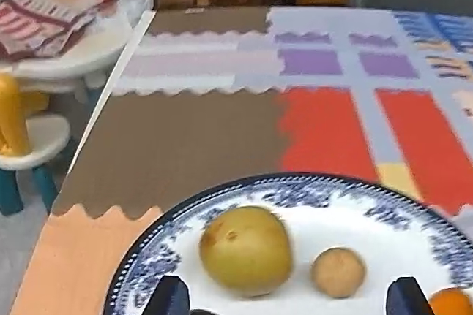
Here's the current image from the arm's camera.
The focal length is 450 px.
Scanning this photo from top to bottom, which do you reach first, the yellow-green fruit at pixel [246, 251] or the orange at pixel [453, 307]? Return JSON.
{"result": "the yellow-green fruit"}
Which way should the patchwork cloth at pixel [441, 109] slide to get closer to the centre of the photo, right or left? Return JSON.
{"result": "left"}
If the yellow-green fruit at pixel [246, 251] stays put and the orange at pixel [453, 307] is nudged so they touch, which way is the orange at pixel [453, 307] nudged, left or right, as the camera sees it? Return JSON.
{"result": "left"}
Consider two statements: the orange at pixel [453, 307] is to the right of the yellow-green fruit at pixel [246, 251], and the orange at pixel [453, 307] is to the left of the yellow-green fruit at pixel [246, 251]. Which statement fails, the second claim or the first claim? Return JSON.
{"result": "the second claim"}
